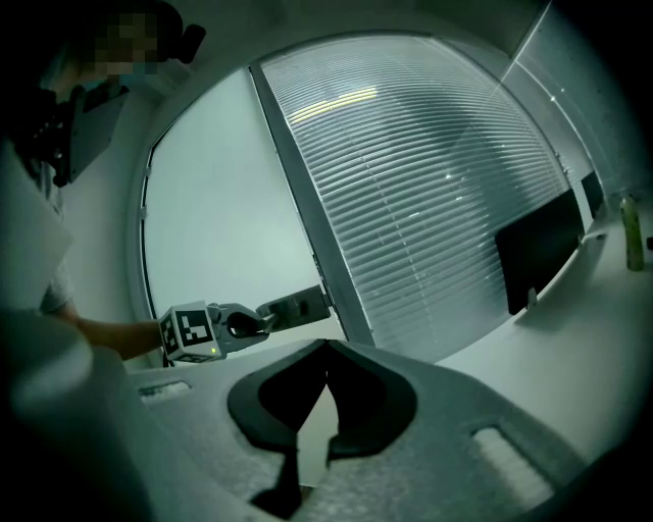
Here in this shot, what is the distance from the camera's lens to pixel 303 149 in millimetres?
384

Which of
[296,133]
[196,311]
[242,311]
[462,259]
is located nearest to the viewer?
[196,311]

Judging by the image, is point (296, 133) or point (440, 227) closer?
point (440, 227)

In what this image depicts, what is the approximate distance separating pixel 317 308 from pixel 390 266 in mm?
193

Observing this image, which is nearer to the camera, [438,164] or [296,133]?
[438,164]

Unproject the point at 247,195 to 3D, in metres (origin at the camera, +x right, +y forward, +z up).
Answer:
(-0.232, 0.396, 0.187)

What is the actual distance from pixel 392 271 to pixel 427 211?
178 millimetres

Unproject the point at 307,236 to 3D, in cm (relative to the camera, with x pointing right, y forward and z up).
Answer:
(-4.7, 35.7, 5.5)

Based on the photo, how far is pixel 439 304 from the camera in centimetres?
32.4

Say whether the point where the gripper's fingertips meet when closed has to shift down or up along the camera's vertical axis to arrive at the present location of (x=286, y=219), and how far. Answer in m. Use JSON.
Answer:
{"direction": "up", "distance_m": 0.155}

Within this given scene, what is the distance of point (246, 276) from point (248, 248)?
7.8 centimetres

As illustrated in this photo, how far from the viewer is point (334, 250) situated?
338 millimetres

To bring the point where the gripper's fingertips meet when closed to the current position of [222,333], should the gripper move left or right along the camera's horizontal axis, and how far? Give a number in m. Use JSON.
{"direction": "left", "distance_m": 0.173}

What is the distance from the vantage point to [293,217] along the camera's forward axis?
0.375 meters

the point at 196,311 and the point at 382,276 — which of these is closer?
the point at 196,311

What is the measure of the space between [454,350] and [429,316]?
4.77 inches

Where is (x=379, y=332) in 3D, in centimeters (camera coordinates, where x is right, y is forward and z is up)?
(12.6, 34.1, -17.9)

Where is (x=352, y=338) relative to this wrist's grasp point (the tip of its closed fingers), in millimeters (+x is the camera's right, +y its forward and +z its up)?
(65, 219, -130)

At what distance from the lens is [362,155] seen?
36.3 centimetres

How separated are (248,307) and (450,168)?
68.9 centimetres

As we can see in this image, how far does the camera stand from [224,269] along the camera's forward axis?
401 millimetres

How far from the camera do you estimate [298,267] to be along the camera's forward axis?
37.0 centimetres

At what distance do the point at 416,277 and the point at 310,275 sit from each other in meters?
0.257

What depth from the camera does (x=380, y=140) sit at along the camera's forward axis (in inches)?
14.02

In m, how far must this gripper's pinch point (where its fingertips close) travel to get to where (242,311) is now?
0.241

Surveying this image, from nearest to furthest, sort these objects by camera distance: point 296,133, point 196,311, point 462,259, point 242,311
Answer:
point 196,311, point 242,311, point 462,259, point 296,133

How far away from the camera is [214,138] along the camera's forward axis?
0.437m
